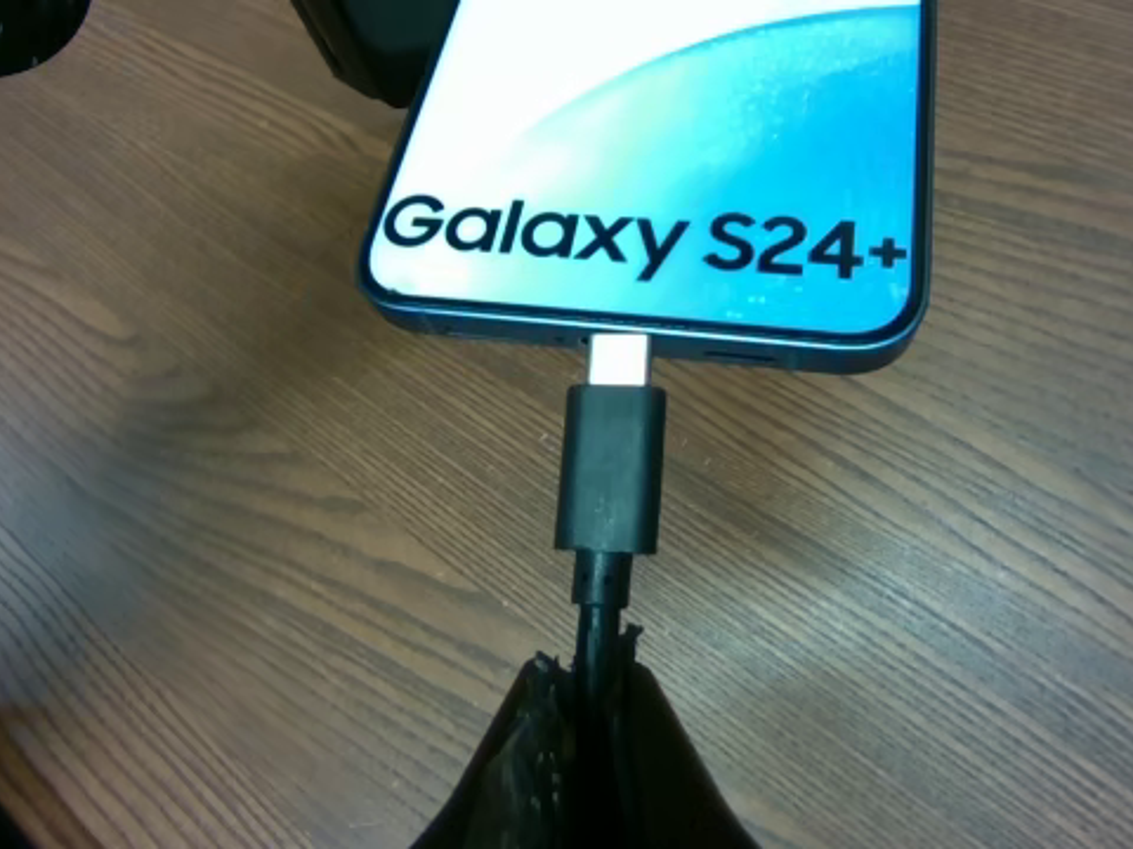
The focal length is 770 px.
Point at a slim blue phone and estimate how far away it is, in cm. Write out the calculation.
Position in the image: (664, 166)
Endpoints: (387, 177), (927, 187)
Size in the image = √((927 − 387)² + (187 − 177)²) = 540 px
Physical size ≈ 7.3 cm
Distance = focal length × physical size / size in the image = 770 × 7.3 / 540 = 10.4 cm
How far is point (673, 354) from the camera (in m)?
0.100
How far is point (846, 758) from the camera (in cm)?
27.2
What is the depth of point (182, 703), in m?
0.341
